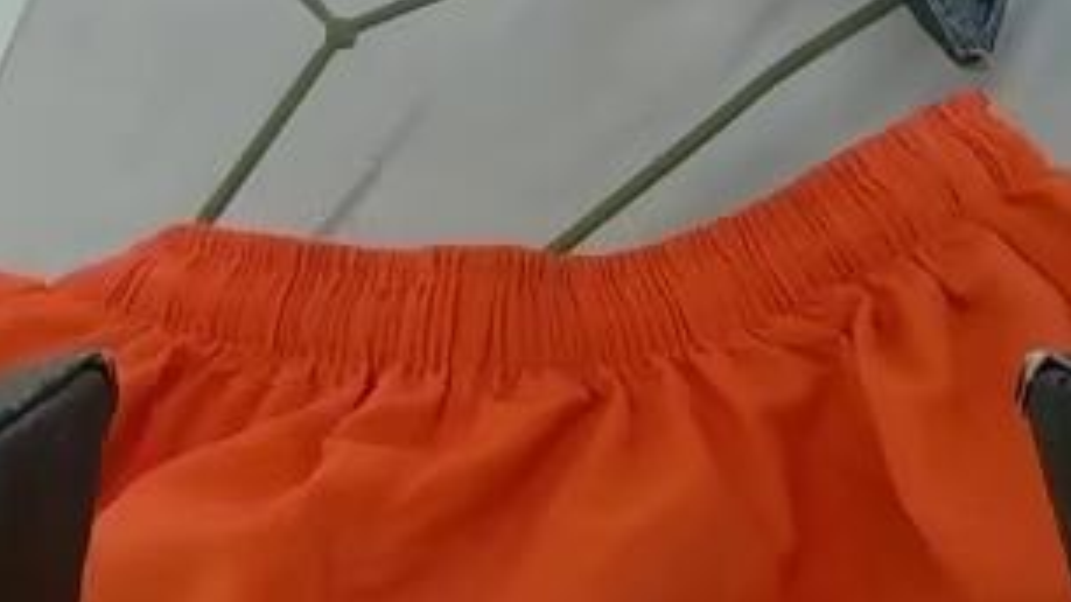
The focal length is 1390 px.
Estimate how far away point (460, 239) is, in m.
0.343
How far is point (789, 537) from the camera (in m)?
0.250
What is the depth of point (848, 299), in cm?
27.3
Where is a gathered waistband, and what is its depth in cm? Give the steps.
Pixel: (449, 309)
Endpoints: (175, 332), (1000, 194)
Apparent size = sqrt((1000 - 175)^2 + (332 - 194)^2) = 836 px
Physical size ≈ 17.6 cm
Distance = focal length * physical size / apparent size = 1390 * 17.6 / 836 = 29.3 cm
